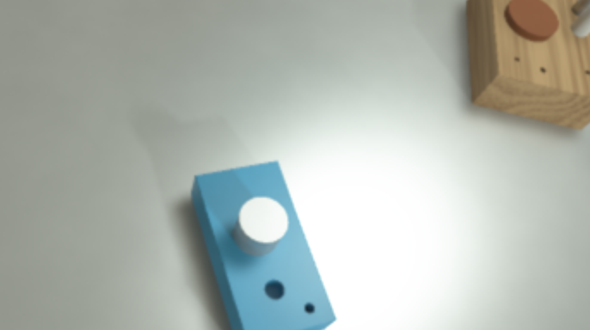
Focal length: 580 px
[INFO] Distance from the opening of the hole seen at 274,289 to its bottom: 10 millimeters
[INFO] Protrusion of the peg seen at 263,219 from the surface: 21 millimeters
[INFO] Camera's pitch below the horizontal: 56°
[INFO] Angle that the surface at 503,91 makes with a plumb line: 0°
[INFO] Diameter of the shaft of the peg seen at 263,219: 27 millimeters
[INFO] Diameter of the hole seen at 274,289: 12 millimeters
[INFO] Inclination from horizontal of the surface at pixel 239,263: 0°
